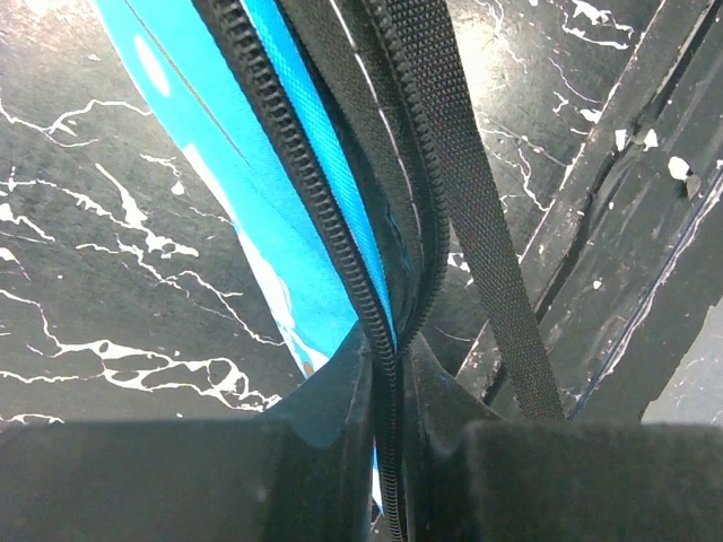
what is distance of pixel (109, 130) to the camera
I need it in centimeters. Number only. 24.9
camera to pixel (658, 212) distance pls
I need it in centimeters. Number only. 30.8
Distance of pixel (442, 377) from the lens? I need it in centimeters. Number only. 9.9
